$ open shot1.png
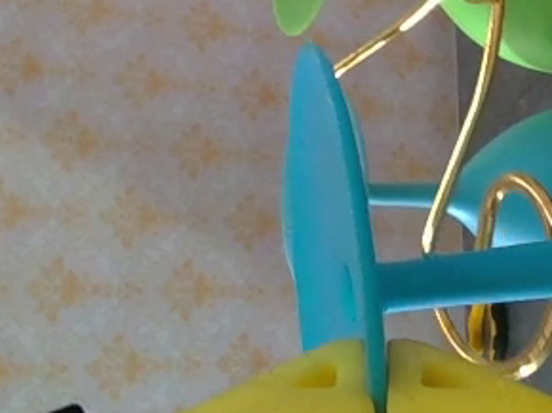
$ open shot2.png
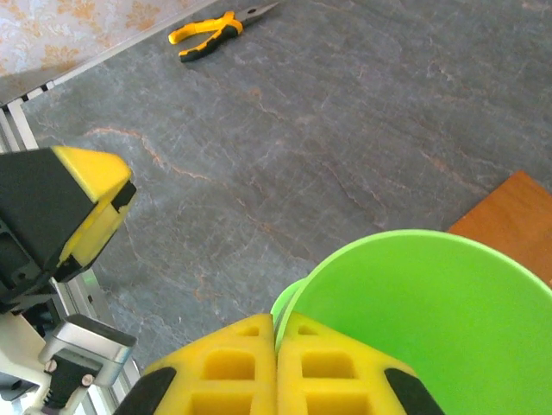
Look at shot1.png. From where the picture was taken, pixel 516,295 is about 11.6 cm away.
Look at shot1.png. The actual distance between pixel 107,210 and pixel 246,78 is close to 20.3 cm.
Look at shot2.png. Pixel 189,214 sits 38.4 cm from the camera.
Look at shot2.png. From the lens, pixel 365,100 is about 41.9 cm away.
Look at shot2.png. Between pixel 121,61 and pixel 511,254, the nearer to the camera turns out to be pixel 511,254.
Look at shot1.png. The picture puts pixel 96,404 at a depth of 75.7 cm.
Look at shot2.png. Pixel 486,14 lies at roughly 45.3 cm from the camera.
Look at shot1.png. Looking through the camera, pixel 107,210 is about 77.7 cm away.
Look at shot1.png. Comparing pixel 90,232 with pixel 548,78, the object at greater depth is pixel 90,232.
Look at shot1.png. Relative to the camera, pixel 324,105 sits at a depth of 10.8 cm.
